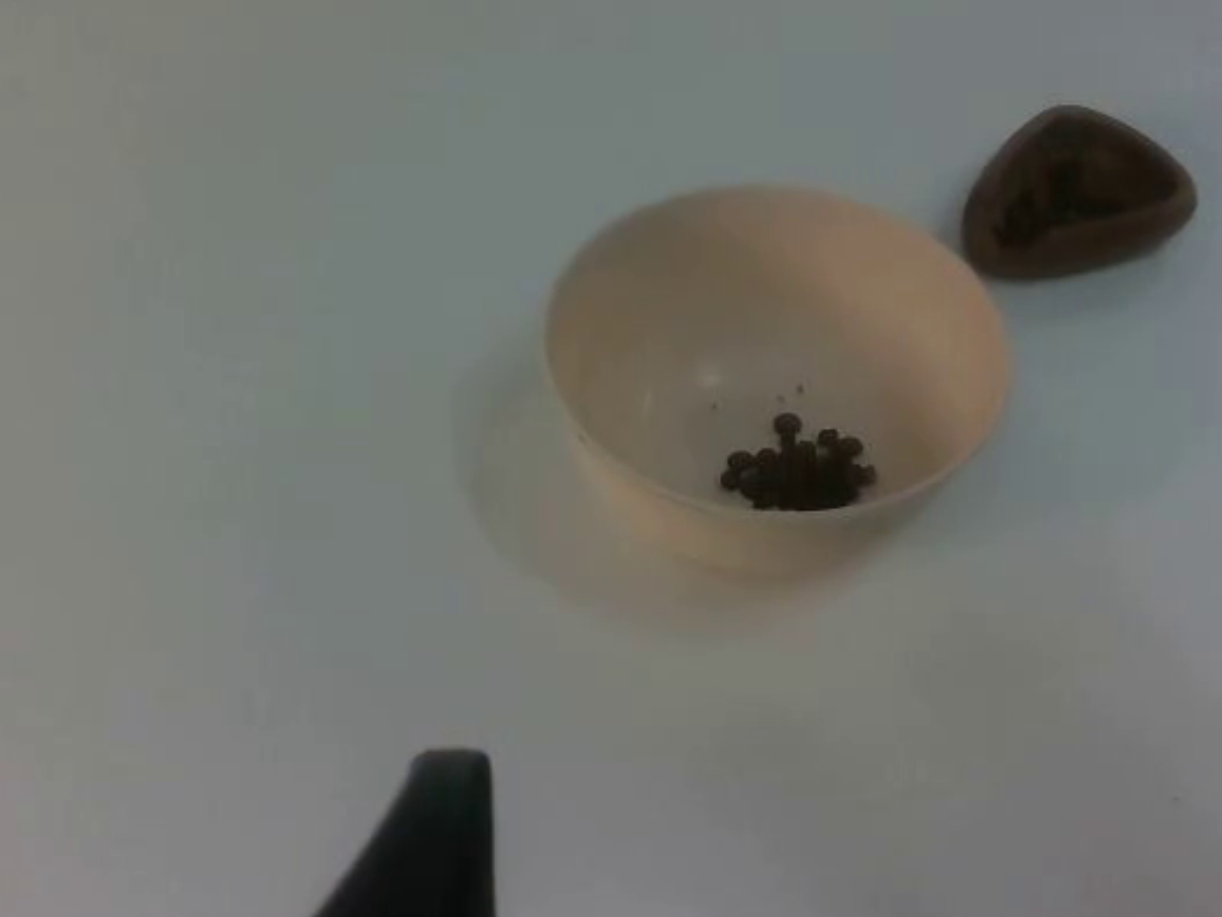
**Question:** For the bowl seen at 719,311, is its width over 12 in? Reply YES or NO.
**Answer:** NO

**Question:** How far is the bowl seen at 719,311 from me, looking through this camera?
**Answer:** roughly 51.8 cm

